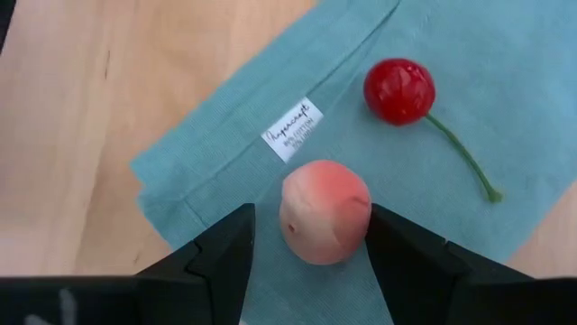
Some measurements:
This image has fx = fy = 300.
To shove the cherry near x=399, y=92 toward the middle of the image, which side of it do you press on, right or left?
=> right
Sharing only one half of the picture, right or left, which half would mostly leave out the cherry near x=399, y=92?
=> left
